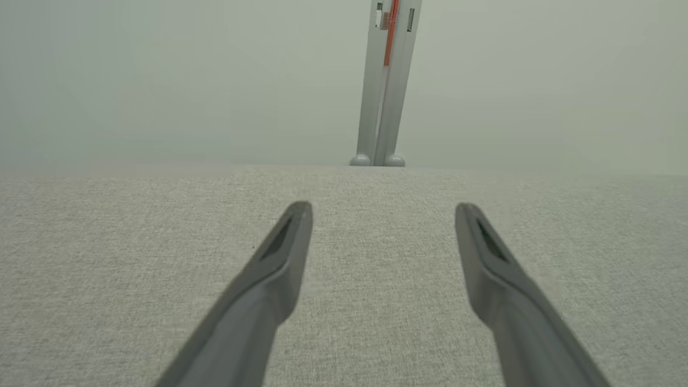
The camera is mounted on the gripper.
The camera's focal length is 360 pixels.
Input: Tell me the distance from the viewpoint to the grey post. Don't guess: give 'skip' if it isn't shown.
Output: It's about 0.600 meters away.
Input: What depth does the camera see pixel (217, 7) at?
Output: Looks like 0.540 meters.
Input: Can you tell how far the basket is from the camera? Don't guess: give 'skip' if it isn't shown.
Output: skip
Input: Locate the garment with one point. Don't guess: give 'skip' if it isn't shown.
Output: skip
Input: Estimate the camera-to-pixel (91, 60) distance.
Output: Around 0.556 meters.
